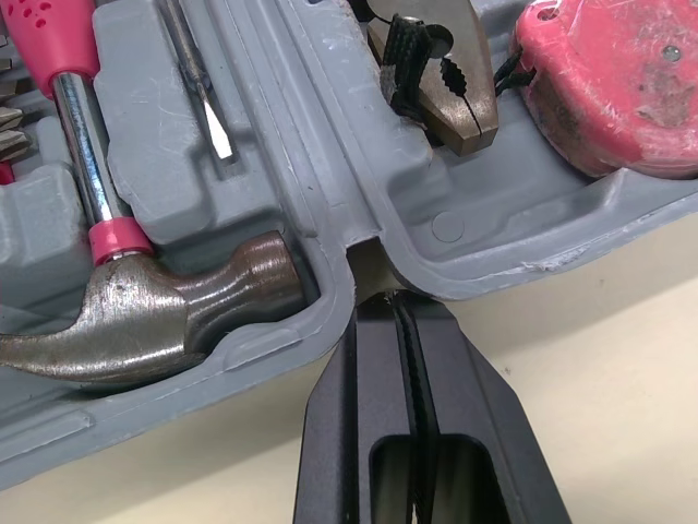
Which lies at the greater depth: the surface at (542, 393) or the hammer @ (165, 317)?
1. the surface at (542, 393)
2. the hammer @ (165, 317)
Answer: 1
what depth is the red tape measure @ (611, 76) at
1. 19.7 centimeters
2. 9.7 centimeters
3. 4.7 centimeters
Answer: 2
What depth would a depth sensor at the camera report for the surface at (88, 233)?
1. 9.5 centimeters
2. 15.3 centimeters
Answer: 1
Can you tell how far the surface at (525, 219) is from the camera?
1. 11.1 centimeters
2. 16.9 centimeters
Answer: 1
